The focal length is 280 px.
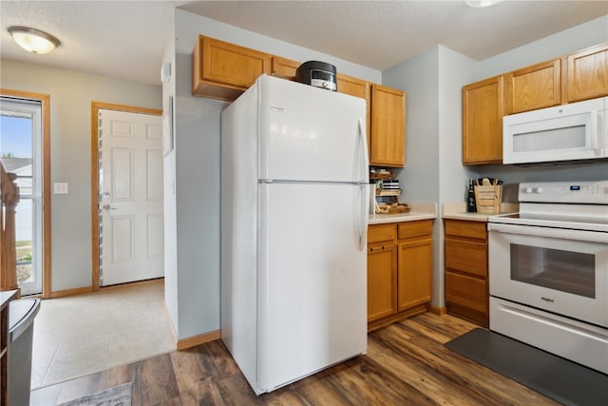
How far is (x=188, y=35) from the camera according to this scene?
2.04 m

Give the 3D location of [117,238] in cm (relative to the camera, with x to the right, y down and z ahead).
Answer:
(-221, 42, 335)

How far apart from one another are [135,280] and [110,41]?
2.58 meters

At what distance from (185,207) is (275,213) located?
88 cm

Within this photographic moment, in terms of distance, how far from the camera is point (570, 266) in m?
1.84

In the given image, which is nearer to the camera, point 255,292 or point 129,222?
point 255,292

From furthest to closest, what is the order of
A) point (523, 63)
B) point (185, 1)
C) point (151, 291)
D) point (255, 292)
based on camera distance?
point (151, 291) > point (523, 63) > point (185, 1) > point (255, 292)

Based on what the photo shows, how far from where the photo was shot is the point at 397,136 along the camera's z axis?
2.83 metres

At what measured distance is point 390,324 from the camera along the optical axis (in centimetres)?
237

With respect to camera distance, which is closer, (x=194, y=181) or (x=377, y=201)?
(x=194, y=181)

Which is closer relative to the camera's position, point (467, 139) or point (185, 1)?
point (185, 1)

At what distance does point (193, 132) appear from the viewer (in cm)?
206

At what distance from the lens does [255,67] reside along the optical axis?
1999 mm

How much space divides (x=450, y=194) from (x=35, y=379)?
10.9ft

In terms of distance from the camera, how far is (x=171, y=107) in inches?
83.1

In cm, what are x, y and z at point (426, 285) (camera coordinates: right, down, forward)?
(111, 75, 258)

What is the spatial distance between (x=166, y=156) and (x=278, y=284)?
1648mm

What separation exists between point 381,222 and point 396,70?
1.77 m

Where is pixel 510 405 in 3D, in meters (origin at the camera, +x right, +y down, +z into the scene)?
(1.06, 1.04, 1.45)

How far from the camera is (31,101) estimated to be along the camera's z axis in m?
2.95

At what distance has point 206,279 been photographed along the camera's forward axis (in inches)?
83.7

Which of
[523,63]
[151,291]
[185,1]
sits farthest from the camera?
[151,291]

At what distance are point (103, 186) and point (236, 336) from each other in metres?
2.60
